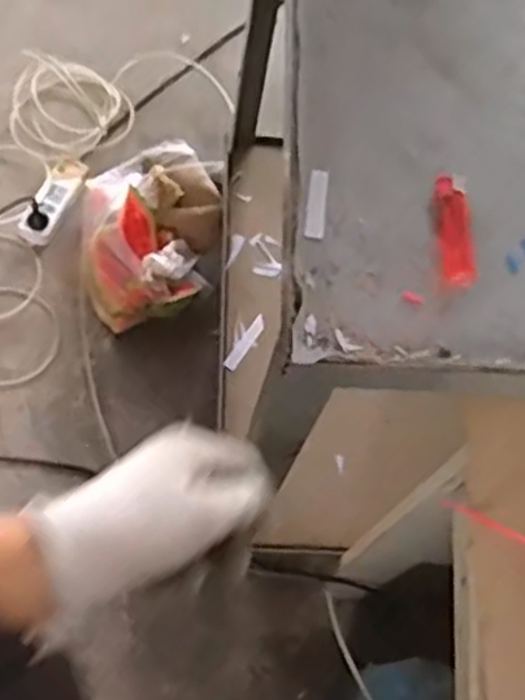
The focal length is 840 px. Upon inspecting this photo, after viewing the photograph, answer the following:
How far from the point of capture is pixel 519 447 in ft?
1.973

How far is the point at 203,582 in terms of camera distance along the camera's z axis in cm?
129.6

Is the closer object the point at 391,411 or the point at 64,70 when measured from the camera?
the point at 391,411

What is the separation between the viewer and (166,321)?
4.954ft

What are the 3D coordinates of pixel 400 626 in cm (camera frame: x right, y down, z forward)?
(21.6, 43.0, 127.2)

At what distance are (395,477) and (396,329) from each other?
614mm

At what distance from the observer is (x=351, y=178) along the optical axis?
0.629 metres

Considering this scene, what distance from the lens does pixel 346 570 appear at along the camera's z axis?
3.729 feet

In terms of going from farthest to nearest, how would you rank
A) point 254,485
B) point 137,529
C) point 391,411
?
point 391,411, point 254,485, point 137,529

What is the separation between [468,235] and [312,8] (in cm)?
22.7

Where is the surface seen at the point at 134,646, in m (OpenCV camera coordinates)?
(-0.194, 0.450, 1.221)

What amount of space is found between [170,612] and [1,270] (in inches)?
27.67

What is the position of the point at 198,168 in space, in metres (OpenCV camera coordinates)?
(-0.112, -0.307, 1.478)

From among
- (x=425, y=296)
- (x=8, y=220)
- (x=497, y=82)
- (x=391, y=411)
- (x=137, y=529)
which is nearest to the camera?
(x=137, y=529)

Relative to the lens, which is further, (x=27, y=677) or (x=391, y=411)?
(x=391, y=411)

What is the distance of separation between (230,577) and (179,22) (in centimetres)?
117.6

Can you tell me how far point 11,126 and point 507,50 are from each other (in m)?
1.190

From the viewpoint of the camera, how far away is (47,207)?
1561mm

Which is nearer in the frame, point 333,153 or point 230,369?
point 333,153

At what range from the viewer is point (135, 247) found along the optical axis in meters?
1.430

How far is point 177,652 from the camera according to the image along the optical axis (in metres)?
1.258

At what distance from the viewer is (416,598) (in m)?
1.277

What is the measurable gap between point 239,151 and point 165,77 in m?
0.480
